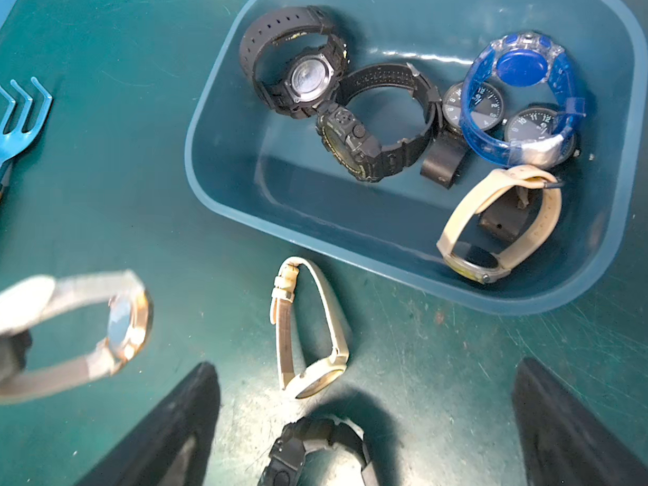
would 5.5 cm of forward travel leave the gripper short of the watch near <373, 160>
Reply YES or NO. YES
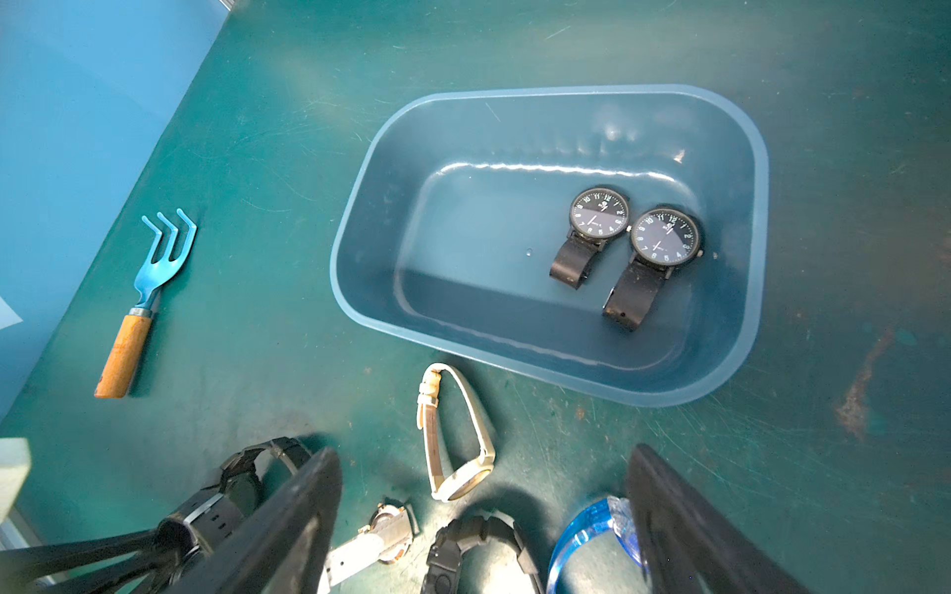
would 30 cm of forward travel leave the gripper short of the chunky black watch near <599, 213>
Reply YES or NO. NO
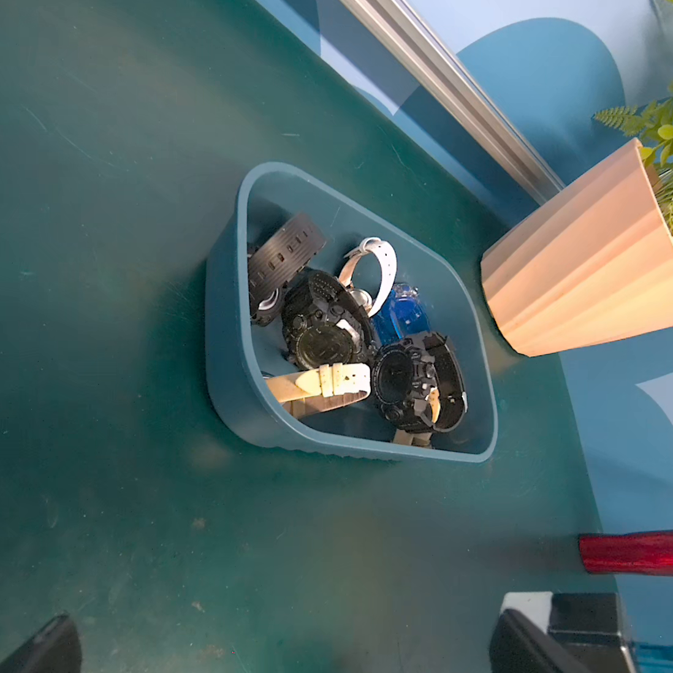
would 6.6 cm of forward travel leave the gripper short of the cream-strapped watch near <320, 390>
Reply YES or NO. YES
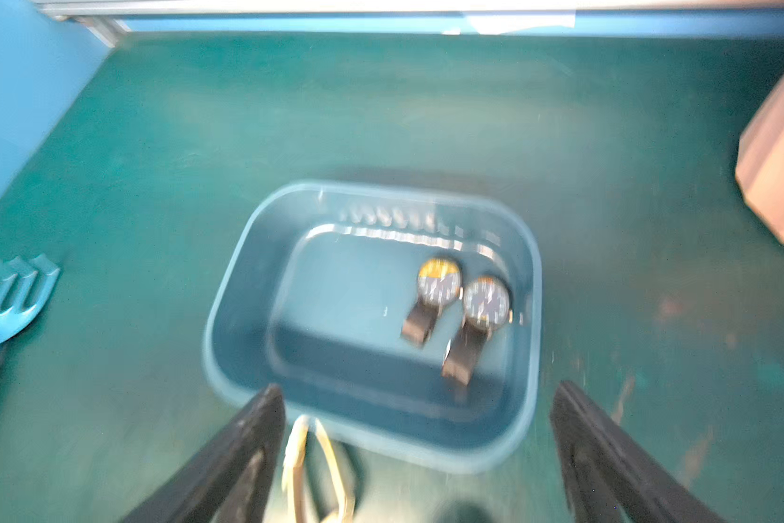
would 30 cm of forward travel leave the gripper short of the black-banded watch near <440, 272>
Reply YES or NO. NO
